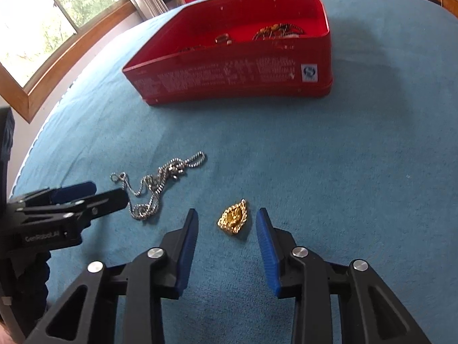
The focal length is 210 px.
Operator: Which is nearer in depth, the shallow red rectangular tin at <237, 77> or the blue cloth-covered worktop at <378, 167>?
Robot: The blue cloth-covered worktop, it seems.
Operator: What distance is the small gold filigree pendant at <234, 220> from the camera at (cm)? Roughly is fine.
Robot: That's 15cm.
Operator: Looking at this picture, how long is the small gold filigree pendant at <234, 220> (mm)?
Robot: I make the small gold filigree pendant at <234, 220> about 28mm.
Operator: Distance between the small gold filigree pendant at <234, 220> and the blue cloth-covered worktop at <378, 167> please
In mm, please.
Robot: I get 122mm.
